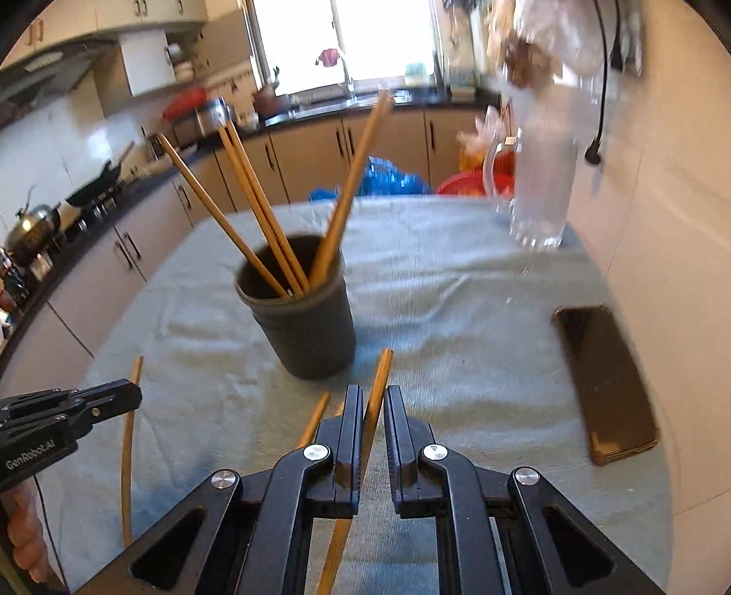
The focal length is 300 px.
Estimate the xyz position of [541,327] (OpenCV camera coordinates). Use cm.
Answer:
(17.5, 2.7, 25.8)

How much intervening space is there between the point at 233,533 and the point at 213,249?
50.4 centimetres

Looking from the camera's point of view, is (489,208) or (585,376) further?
(489,208)

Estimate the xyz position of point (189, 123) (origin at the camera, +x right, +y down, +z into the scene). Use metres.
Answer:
(-0.933, -0.943, 1.185)

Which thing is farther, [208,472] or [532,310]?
[532,310]

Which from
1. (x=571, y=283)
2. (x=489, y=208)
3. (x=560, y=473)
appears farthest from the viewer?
(x=489, y=208)

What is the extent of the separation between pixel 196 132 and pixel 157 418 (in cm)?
156.3

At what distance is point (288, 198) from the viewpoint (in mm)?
1501

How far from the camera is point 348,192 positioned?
190 millimetres

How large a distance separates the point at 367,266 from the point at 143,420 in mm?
320

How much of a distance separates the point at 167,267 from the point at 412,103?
1160mm

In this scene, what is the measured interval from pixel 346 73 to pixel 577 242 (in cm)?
164.5

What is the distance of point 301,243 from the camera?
0.785 feet

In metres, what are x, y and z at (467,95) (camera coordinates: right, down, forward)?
(0.529, -1.070, 1.240)

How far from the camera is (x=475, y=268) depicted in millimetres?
332

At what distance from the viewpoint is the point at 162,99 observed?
1310 millimetres

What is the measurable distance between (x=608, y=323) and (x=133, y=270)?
135.2cm

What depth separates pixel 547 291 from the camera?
0.291m

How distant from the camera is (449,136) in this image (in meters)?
1.160

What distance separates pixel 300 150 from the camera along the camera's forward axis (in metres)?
1.306

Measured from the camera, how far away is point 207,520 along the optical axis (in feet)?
0.140

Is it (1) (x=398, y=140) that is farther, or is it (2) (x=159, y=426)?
(1) (x=398, y=140)

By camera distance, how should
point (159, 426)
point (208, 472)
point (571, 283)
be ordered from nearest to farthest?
point (208, 472) < point (159, 426) < point (571, 283)
